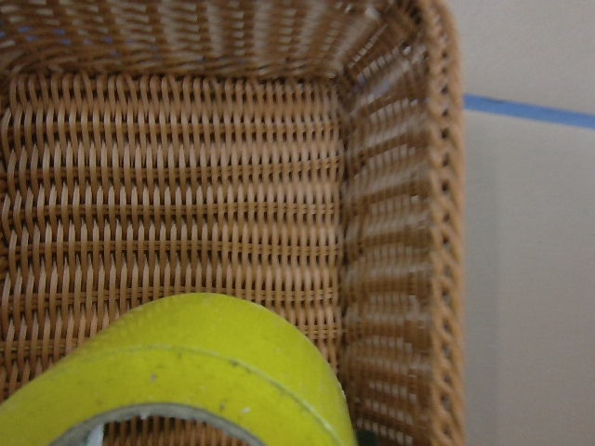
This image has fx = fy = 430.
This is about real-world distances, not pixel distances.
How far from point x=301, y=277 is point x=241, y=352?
12.6 cm
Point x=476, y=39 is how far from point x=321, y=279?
17.5 cm
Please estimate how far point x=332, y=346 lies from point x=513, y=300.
12.0 cm
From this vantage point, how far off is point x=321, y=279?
23.8 cm
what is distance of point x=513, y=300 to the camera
26.7 cm
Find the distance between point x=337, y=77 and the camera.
23.7 cm
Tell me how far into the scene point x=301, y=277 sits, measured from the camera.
23.5 cm
